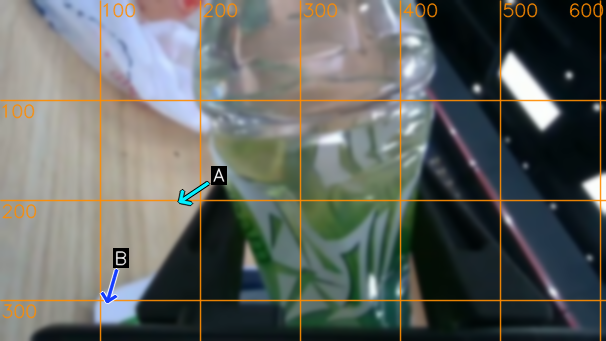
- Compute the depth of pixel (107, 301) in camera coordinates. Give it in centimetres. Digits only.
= 13.5
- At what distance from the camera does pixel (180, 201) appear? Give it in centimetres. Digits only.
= 24.2
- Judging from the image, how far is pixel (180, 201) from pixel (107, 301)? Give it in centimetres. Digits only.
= 11.3
